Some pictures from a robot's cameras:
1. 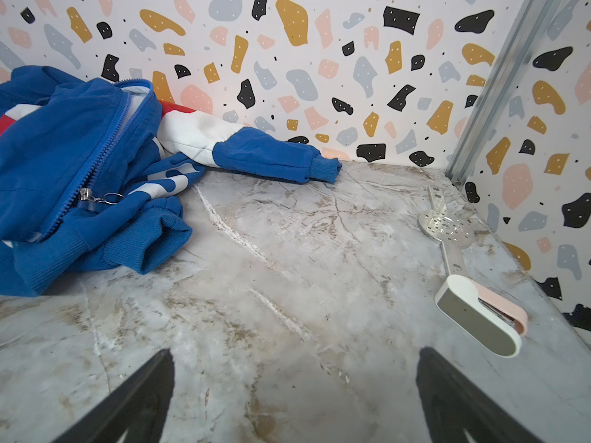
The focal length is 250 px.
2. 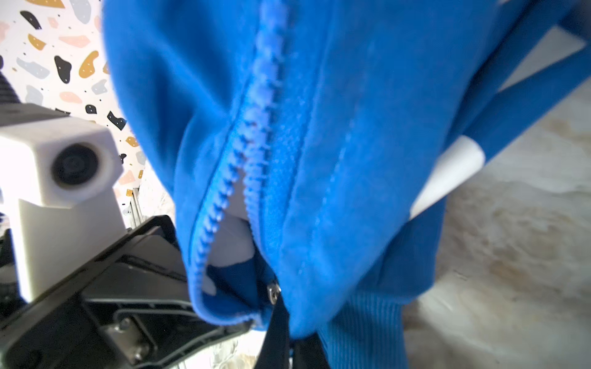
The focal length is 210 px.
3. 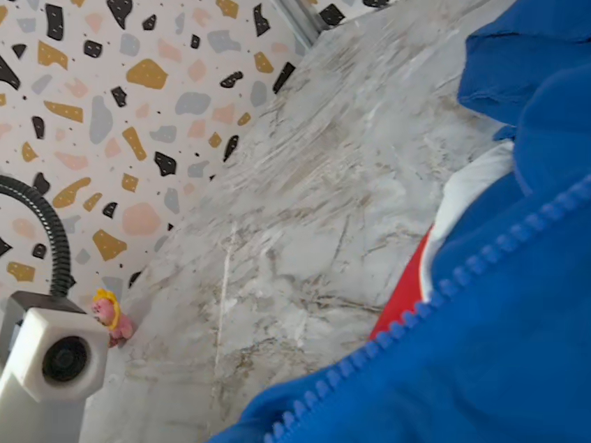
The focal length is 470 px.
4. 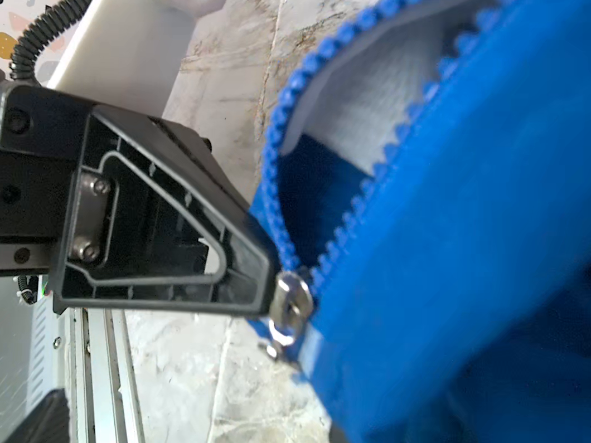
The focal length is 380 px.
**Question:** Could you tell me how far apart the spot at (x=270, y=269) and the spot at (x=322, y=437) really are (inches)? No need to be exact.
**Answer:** roughly 4 inches

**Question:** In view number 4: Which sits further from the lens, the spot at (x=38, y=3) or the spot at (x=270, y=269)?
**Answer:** I think the spot at (x=38, y=3).

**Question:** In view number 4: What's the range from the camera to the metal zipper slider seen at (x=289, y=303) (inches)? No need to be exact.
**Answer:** Maybe 3 inches.

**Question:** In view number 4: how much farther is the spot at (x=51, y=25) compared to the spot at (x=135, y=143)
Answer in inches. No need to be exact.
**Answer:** By about 1 inch.

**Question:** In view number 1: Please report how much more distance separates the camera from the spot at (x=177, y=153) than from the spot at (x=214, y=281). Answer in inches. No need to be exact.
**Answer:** 4 inches behind.

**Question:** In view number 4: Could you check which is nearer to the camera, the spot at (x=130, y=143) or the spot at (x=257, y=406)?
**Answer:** The nearer one is the spot at (x=130, y=143).

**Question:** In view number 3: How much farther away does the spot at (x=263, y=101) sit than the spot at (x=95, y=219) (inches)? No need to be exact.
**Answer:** Depth difference is 5 inches.

